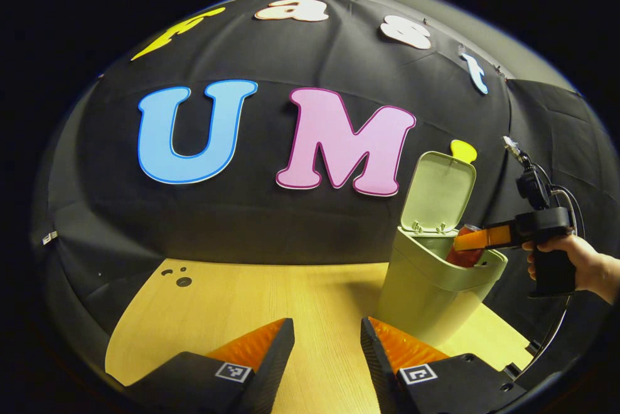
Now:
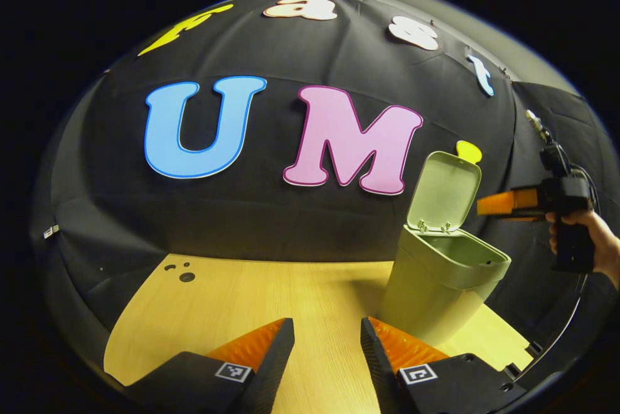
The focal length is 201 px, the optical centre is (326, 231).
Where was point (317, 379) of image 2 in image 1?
[314, 382]
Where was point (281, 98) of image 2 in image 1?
[272, 101]
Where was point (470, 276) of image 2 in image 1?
[466, 277]
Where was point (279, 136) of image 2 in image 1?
[271, 139]
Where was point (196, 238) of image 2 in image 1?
[192, 242]
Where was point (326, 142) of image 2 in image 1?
[318, 144]
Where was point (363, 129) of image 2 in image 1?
[355, 131]
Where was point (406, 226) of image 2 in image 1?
[400, 228]
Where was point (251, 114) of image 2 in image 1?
[242, 117]
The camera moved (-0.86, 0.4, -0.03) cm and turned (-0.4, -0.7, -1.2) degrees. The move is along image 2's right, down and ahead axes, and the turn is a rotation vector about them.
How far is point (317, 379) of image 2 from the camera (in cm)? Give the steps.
Match in image 1: (314, 382)
Lens distortion: too large to triangulate
Depth by eye ≈ 28.5 cm
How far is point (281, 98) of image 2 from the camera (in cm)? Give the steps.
Match in image 1: (272, 101)
Lens distortion: too large to triangulate
Depth by eye ≈ 36.6 cm
